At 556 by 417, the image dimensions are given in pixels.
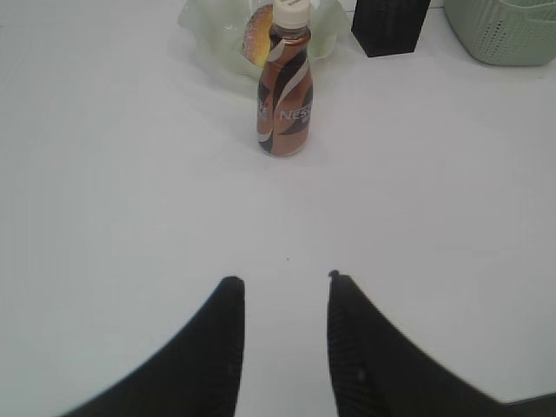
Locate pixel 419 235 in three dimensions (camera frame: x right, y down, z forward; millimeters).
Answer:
(138, 41, 422)

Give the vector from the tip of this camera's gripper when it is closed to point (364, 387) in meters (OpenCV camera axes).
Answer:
(0.013, 0.003, -0.042)

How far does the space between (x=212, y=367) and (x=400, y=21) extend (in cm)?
58.3

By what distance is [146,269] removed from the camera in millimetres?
386

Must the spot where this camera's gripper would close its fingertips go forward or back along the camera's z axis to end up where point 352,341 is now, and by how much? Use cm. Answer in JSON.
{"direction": "back", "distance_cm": 3.2}

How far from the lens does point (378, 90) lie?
22.00 inches

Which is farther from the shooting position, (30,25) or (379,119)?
(30,25)

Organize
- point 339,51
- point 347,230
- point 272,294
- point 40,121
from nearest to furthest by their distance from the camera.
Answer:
point 272,294
point 347,230
point 40,121
point 339,51

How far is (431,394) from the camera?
67mm

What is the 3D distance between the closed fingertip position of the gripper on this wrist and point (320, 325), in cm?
25.7

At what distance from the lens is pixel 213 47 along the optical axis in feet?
1.851

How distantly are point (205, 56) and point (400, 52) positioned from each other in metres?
0.273

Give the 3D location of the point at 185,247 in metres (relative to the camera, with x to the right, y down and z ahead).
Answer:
(-0.087, 0.050, 0.402)

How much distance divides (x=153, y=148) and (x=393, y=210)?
0.268 m

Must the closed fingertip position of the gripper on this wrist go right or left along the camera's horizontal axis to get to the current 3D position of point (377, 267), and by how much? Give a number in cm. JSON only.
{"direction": "right", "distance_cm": 9.0}

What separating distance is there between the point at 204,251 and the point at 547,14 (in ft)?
1.632

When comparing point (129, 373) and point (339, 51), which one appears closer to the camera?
point (129, 373)

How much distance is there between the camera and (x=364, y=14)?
1.967 ft

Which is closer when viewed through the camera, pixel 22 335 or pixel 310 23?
pixel 22 335

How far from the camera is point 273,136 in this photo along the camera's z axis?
1.489ft

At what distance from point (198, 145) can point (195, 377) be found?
0.427m

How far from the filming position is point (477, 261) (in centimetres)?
40.9

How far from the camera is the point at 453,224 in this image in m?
0.433

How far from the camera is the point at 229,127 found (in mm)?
504

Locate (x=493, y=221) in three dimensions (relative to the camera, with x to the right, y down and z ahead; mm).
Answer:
(218, 27, 438)

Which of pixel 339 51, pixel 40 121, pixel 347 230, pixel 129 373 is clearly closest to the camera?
pixel 129 373

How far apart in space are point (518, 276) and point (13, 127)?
55.0 cm
